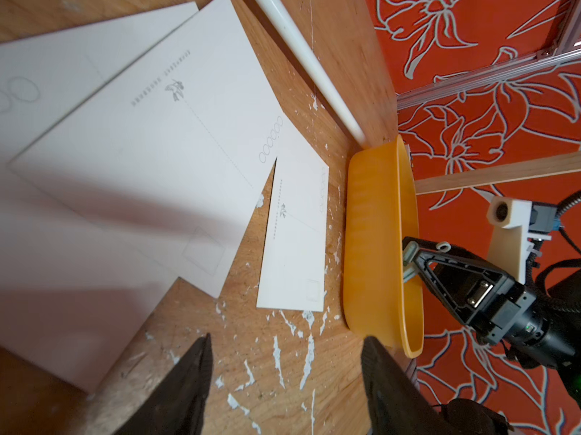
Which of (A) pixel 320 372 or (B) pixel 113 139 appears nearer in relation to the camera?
(B) pixel 113 139

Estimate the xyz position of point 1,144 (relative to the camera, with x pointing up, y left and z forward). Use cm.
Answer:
(2.0, 8.5, 7.0)

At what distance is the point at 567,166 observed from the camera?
37.4 cm

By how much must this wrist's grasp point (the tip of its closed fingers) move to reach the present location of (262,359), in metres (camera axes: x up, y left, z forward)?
(-0.038, 0.017, 0.064)

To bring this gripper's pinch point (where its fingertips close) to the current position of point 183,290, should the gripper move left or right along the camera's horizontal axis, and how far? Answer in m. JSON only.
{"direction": "left", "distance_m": 0.050}

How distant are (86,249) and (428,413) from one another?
0.115 meters

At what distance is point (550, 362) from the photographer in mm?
278

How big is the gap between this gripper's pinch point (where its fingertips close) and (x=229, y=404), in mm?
69

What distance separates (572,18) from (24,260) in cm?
94.6

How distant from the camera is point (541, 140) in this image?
633 millimetres

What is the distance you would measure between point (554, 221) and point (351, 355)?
0.913 ft

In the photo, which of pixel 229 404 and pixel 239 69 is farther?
pixel 239 69

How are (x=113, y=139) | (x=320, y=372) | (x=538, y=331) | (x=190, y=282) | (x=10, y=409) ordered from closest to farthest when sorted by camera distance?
(x=10, y=409)
(x=113, y=139)
(x=190, y=282)
(x=320, y=372)
(x=538, y=331)

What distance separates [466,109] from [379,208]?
0.704 metres

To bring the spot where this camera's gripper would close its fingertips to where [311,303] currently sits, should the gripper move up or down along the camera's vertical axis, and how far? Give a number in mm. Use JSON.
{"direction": "down", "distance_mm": 23}

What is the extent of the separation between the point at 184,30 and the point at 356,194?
0.230 meters

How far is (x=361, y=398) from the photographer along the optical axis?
0.304 meters

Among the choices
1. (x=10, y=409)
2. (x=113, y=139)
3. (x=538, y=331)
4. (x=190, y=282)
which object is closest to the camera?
(x=10, y=409)

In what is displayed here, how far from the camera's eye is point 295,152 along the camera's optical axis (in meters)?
0.213

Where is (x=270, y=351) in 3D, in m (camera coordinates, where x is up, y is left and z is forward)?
(-0.085, 0.013, 0.167)

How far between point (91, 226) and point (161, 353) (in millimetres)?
57

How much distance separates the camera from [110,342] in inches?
3.56

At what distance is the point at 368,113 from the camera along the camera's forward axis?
0.452 m

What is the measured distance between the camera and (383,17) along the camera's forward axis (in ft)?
1.868

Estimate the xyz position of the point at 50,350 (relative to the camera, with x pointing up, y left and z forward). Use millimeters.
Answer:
(-39, 75, 77)

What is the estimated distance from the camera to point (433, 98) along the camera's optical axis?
2.593 ft
